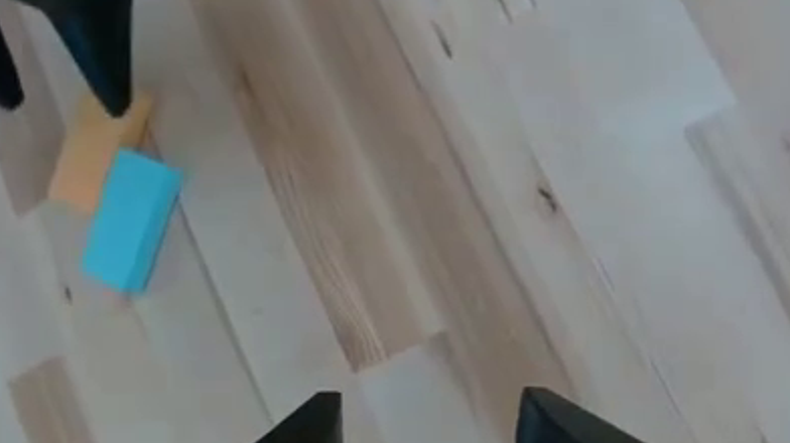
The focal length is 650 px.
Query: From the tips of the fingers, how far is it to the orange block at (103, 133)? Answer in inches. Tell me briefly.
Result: Around 10.0 inches, I'd say.
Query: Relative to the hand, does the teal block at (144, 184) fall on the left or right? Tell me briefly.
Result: Going by the photo, left.
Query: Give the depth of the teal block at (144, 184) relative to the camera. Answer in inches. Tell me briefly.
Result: Close to 11.6 inches.
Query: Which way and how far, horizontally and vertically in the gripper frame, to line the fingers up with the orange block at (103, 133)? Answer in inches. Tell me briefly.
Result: Move the gripper 5.2 inches left and 1.0 inches up.
